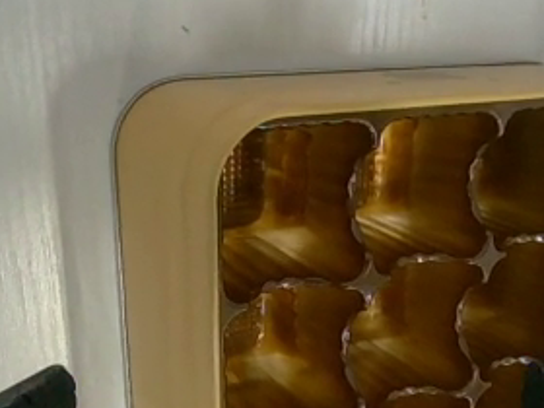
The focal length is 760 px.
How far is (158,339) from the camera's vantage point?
7.89 inches

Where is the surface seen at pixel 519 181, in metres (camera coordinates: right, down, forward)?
(0.083, -0.007, 0.254)

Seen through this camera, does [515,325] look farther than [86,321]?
Yes

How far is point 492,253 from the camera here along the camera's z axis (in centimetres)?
22.1

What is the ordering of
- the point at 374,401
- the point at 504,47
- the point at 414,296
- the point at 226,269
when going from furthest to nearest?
the point at 504,47, the point at 414,296, the point at 374,401, the point at 226,269

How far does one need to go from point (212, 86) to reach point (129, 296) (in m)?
0.064

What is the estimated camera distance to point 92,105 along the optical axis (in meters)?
0.203

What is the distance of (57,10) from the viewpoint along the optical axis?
192 mm

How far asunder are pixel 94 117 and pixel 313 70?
70 millimetres

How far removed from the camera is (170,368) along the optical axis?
196 mm

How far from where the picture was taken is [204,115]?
17.8 cm

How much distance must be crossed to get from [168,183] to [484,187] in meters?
0.121

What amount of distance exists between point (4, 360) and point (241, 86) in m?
0.098

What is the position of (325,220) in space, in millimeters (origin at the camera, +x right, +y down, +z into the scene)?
(15, 5, 213)

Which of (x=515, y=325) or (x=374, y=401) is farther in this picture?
(x=515, y=325)

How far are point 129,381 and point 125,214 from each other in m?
0.055

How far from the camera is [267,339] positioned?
0.784ft

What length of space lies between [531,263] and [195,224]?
0.450ft

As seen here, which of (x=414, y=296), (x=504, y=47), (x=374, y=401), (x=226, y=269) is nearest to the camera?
(x=226, y=269)

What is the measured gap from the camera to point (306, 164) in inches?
8.39

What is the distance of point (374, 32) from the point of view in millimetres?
244

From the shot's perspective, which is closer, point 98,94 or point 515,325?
point 98,94

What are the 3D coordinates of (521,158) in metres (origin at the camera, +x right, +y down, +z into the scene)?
(0.083, -0.015, 0.252)
